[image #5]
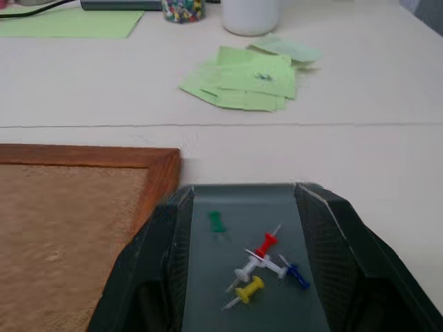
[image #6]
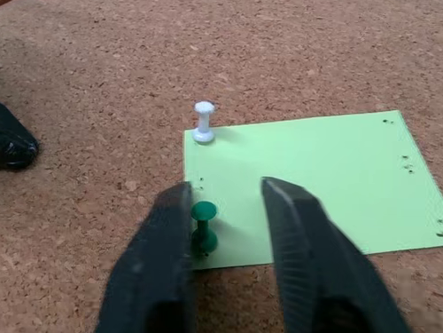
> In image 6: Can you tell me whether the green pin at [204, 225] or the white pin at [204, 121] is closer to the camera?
the green pin
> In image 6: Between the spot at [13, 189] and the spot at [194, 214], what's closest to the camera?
the spot at [194, 214]
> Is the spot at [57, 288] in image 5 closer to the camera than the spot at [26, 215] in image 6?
nope
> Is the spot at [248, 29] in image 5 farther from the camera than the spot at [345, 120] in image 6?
yep
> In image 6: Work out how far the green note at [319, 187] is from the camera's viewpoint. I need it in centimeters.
roughly 11.0cm
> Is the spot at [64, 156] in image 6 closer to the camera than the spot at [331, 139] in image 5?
yep
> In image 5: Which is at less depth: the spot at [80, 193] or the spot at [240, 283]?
the spot at [240, 283]
